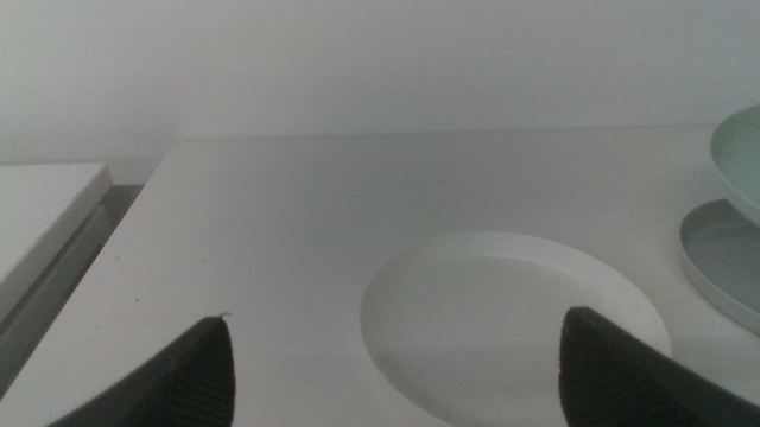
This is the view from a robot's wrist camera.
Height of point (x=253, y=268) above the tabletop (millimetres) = 0
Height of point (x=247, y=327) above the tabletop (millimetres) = 0
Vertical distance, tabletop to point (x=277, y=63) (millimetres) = 90
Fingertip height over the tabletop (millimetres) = 164
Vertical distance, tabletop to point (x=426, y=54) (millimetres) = 95
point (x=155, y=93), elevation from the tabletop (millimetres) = 61
